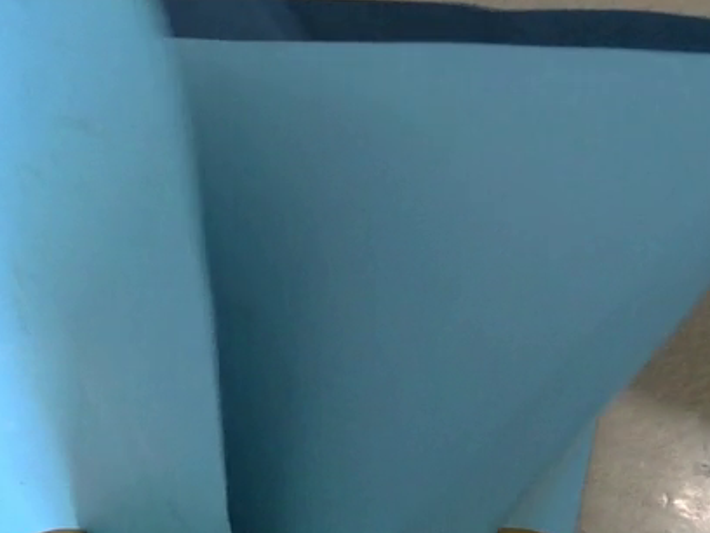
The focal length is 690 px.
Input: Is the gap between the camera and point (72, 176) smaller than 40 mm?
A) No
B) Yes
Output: A
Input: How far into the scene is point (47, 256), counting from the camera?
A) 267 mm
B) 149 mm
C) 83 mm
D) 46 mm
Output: C
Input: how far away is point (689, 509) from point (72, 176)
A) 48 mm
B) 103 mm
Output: B
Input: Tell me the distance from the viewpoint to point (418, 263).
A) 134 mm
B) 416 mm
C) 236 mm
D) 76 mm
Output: D
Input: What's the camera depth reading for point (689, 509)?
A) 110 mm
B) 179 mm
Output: A
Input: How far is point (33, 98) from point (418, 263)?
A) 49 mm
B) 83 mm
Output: A
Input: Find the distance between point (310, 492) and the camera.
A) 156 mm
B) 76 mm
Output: B
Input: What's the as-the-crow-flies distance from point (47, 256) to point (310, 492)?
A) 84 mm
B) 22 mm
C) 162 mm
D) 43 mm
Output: D
